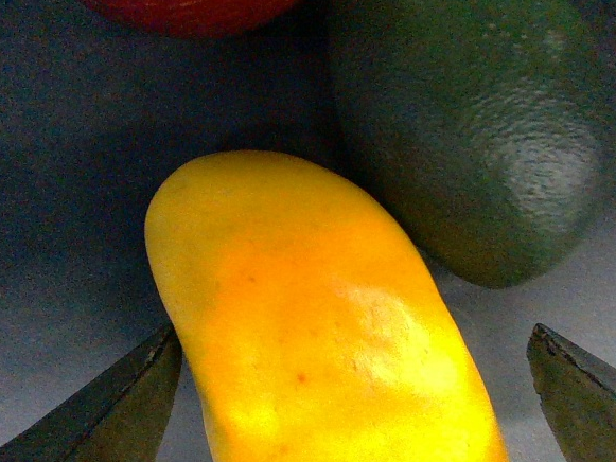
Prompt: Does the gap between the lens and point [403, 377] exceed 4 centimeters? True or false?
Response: true

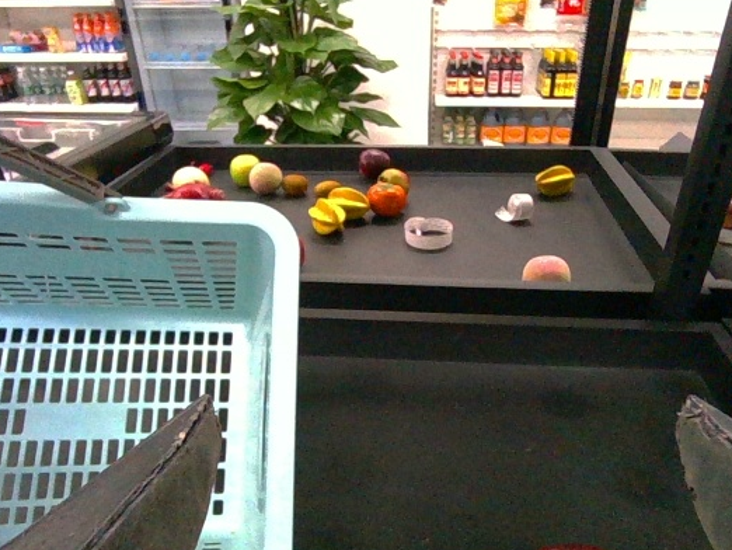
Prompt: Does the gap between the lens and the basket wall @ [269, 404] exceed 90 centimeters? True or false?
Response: false

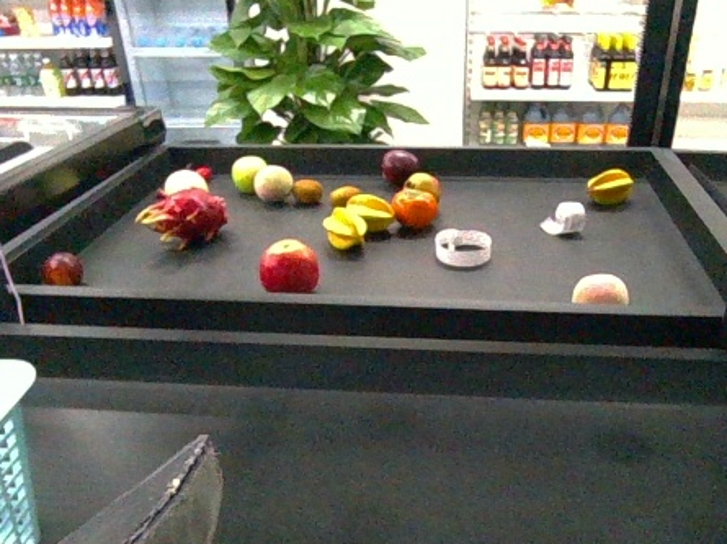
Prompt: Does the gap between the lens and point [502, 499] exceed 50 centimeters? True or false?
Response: true

